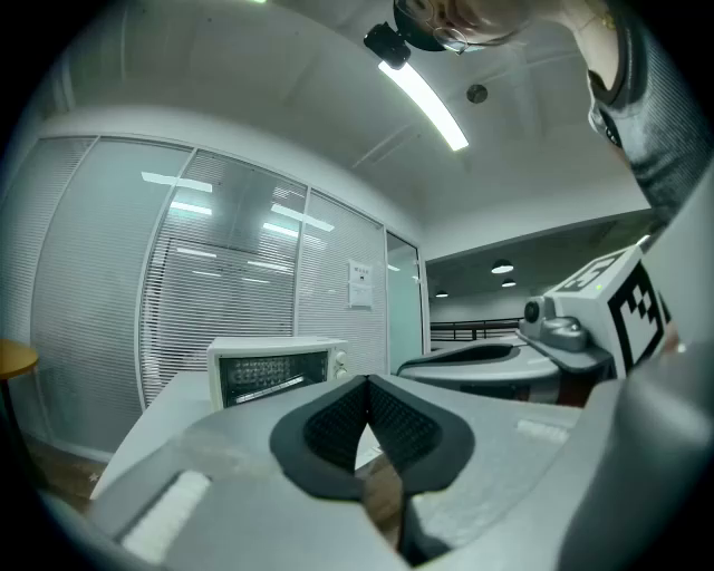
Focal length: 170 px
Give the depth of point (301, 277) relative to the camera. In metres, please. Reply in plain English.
The estimated depth of point (301, 277) from the camera is 1.323m.
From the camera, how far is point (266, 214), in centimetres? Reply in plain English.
The z-distance from the camera to point (266, 214) is 119.0cm.
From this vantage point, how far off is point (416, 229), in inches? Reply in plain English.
Point (416, 229) appears at a camera distance of 109.1in.
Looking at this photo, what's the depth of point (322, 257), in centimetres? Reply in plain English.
Along the camera's viewing axis, point (322, 257) is 148.6cm out.
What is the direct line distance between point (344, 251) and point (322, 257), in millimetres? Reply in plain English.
Point (322, 257) lies at a distance from point (344, 251) of about 265mm.
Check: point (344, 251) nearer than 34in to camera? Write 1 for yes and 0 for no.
0
